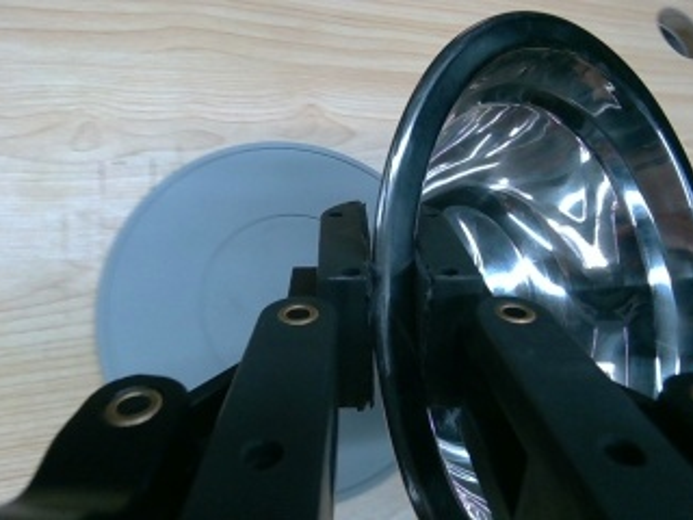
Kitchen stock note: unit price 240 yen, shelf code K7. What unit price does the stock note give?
240 yen
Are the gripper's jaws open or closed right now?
The gripper is closed on the rim of the bowl.
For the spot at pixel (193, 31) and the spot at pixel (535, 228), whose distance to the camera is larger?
the spot at pixel (193, 31)
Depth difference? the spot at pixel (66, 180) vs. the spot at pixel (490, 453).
approx. 12.4 centimetres
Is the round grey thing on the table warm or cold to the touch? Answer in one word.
Unknown
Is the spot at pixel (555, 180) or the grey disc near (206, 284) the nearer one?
the spot at pixel (555, 180)
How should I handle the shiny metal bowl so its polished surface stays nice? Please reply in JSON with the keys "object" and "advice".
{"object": "shiny metal bowl", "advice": "Hold it firmly by the rim and keep rough or abrasive things away from the polished surface."}
